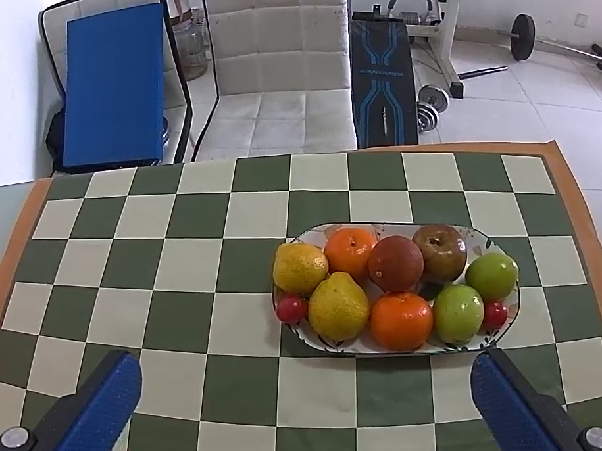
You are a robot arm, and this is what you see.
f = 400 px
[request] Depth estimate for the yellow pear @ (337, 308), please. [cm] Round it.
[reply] About 36 cm
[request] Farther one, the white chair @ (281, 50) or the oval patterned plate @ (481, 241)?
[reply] The white chair
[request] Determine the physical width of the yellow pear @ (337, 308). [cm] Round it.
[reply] About 6 cm
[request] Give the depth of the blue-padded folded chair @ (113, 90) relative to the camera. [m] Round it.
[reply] About 0.92 m
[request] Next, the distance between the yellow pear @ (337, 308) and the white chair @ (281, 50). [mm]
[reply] About 895 mm
